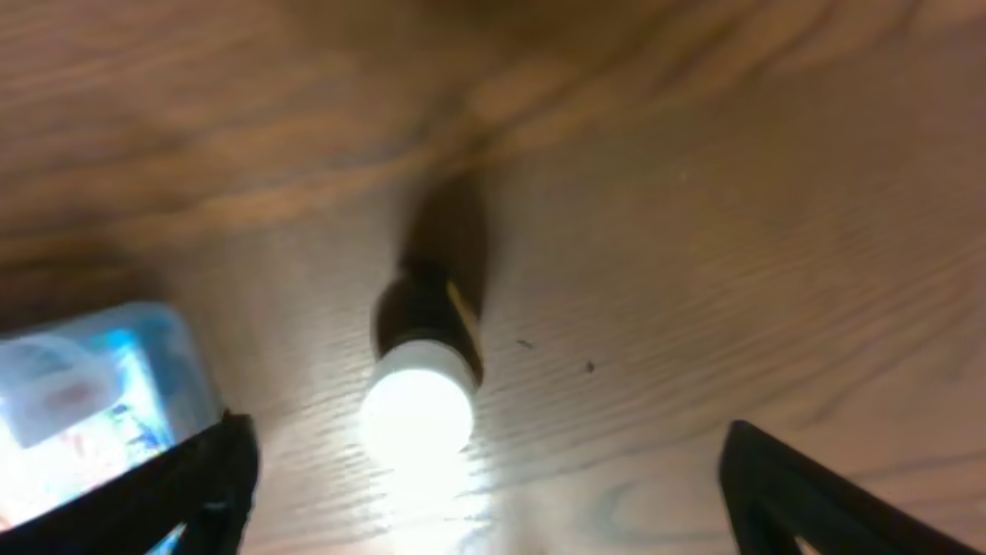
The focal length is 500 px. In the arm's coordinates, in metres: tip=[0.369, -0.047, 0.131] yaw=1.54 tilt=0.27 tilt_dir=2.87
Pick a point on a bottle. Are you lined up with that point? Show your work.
Bottle: pixel (419, 387)
Going straight down, the gripper lands at: (479, 385)
Gap right in the image: about -0.015 m
Gap up in the image: about 0.001 m
Image right, in the arm's axes = (cos(yaw), sin(yaw)) = (cos(1.54), sin(1.54)) = (0.031, 1.000)
Image up, in the arm's axes = (-sin(yaw), cos(yaw)) = (-1.000, 0.031)
Move = gap right * image right + gap up * image up = -0.015 * (0.031, 1.000) + 0.001 * (-1.000, 0.031) = (-0.001, -0.015) m
Target = tip + move = (0.369, -0.047) + (-0.001, -0.015) = (0.368, -0.062) m
Length of the move = sqrt((-0.001)^2 + (-0.015)^2) = 0.015 m
Lined up (within 0.02 m)? 0.015 < 0.02, so yes
